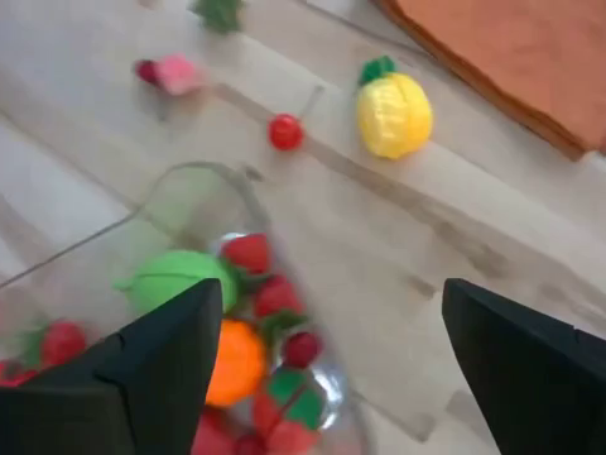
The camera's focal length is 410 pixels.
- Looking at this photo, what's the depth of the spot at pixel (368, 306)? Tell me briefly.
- Close to 27.9 centimeters.
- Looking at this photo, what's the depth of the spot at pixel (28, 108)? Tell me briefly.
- Close to 34.7 centimeters.
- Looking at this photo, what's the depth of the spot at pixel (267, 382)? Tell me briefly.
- Close to 24.5 centimeters.
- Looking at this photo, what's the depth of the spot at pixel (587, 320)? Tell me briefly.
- Close to 26.1 centimeters.
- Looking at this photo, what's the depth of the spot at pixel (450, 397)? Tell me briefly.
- Close to 26.1 centimeters.
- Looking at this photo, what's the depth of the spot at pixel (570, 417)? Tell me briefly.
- Close to 6.5 centimeters.
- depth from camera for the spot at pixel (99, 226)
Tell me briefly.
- About 31.6 centimeters.
